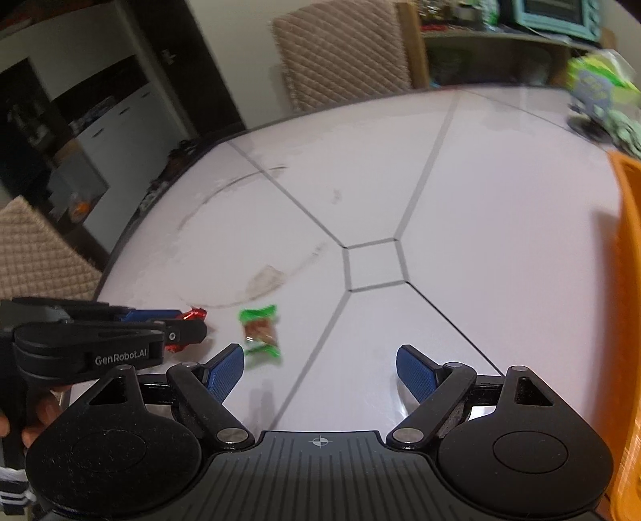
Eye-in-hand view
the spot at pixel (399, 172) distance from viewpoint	30 cm
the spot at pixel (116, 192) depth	182 cm
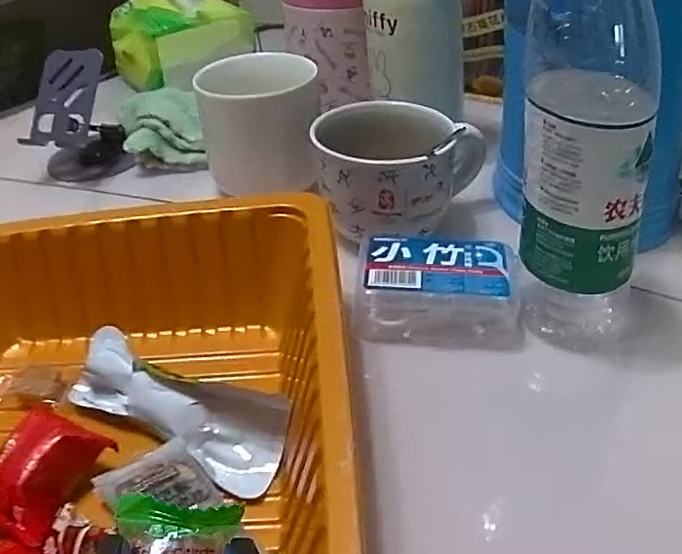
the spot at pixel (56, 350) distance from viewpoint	38 cm
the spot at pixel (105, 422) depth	34 cm
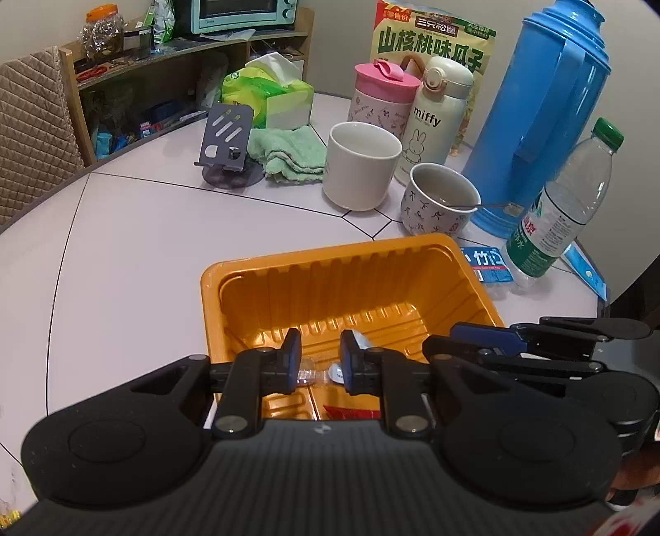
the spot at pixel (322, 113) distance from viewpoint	55 cm
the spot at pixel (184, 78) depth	106 cm
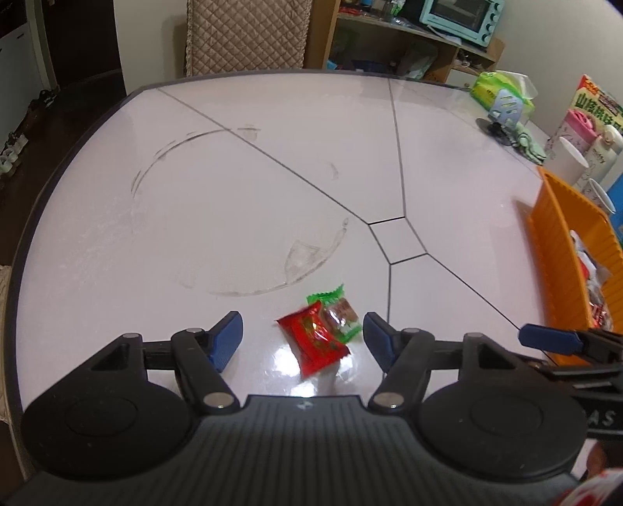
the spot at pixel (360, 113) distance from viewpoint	39 cm
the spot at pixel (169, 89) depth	38 cm
